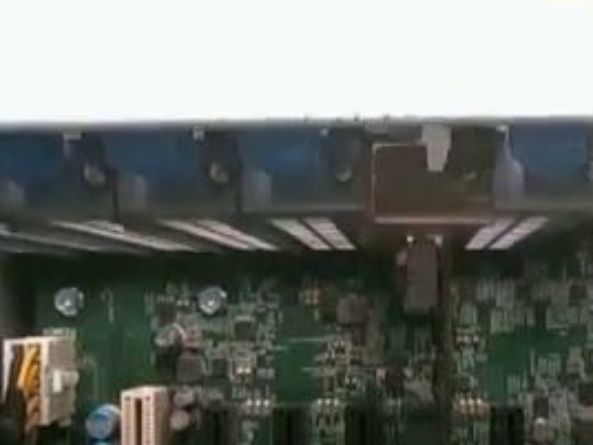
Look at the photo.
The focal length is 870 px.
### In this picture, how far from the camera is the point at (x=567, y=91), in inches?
3.9 in.

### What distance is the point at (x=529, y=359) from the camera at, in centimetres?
24.1 cm.

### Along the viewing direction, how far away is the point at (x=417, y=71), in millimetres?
102 mm.

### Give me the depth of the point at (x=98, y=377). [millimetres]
256 mm.

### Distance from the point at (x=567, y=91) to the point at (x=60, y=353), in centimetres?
18.3 cm.

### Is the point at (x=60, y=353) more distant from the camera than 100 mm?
Yes.

